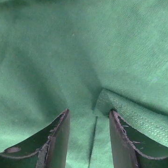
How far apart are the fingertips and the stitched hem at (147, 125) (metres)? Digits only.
0.05
